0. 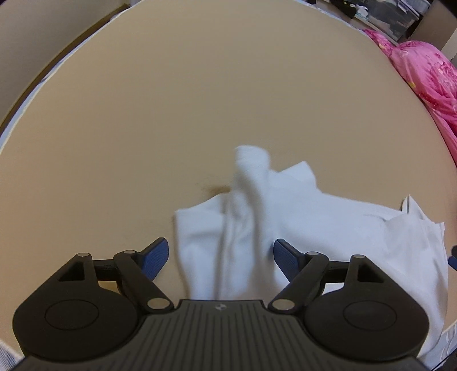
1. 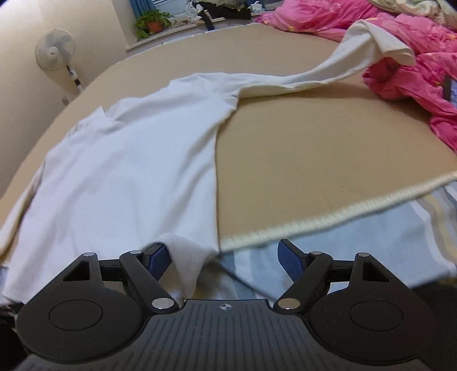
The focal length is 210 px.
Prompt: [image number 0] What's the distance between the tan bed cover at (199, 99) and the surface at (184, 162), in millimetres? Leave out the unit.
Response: 109

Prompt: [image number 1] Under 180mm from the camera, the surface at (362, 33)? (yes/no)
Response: no

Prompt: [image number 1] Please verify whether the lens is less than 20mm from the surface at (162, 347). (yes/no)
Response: no

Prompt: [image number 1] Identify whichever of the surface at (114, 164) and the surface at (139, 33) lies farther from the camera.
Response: surface at (139, 33)

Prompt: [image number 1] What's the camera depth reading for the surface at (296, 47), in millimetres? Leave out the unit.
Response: 598

